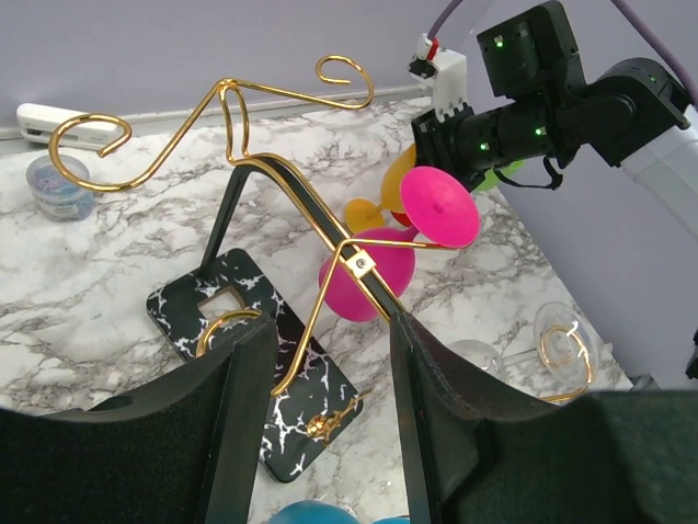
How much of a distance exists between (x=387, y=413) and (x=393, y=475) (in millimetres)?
74

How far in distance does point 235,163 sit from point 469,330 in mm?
485

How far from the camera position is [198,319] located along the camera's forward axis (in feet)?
1.63

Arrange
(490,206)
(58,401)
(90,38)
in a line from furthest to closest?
1. (490,206)
2. (90,38)
3. (58,401)

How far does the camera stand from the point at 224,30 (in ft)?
1.87

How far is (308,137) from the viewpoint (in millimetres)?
727

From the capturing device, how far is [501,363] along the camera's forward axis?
0.68 meters

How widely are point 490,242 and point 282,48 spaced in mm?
485

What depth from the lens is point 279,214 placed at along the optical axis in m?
0.63

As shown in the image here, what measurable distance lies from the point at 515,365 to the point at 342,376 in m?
0.32

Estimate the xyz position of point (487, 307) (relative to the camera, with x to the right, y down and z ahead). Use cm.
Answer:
(23.3, 7.7, 72.1)

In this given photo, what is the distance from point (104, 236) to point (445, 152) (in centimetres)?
40.9

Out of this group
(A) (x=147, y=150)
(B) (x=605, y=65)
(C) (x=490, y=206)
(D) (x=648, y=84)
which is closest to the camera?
(D) (x=648, y=84)

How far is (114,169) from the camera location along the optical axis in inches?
22.03

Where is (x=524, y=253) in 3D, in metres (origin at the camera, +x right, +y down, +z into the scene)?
(0.338, -0.016, 0.822)

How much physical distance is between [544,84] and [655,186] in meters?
0.13

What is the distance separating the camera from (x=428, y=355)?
100 mm

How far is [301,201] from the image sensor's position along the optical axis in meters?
0.30

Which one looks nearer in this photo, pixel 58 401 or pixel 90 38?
pixel 58 401

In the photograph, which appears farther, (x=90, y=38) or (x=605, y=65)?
(x=605, y=65)

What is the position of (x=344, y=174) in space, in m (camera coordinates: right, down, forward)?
(-0.007, -0.145, 0.722)

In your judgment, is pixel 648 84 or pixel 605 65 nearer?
pixel 648 84

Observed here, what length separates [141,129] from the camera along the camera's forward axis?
1.986 ft
